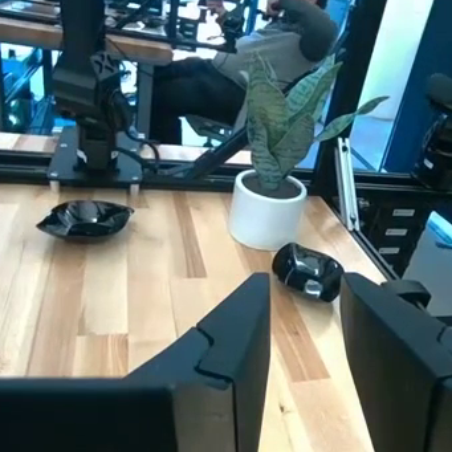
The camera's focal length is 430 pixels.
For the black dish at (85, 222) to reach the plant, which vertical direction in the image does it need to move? up
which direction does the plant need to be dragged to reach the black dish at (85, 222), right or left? left
